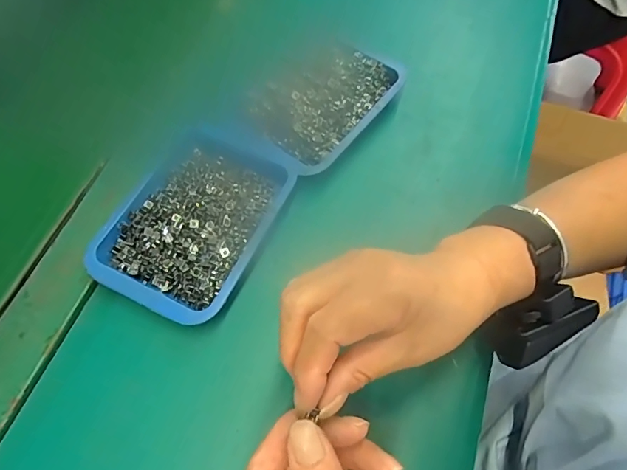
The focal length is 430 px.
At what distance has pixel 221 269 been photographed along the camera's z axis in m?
0.337

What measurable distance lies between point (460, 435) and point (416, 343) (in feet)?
0.489

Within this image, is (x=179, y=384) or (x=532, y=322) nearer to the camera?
(x=532, y=322)

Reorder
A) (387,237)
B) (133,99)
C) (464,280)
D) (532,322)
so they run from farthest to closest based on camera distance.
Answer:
(133,99), (387,237), (532,322), (464,280)

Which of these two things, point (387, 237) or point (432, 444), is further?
point (387, 237)

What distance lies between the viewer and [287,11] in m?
0.687

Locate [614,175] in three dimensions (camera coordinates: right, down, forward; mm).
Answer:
(212, -42, 300)

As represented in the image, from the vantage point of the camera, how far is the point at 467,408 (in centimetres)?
32.0

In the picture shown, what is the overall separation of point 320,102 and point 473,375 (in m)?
0.256

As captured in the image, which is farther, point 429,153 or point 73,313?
point 429,153

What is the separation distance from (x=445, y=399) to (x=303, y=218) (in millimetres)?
180

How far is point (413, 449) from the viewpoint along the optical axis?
0.316 meters

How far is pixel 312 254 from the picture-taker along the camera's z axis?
14.48 inches

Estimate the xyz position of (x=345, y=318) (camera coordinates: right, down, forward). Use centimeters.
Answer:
(1.5, 3.8, 19.5)

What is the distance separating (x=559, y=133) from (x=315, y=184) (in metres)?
0.845

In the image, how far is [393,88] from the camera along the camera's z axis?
391 mm

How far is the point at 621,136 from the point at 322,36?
71.7cm

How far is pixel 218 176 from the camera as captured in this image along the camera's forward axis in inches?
14.67

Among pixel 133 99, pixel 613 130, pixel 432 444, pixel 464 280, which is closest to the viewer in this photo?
pixel 464 280

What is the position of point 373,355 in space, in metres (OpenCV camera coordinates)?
(0.029, 0.059, 0.211)

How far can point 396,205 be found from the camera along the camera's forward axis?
0.368 m

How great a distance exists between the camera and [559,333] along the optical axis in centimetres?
26.8

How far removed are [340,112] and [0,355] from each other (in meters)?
0.322
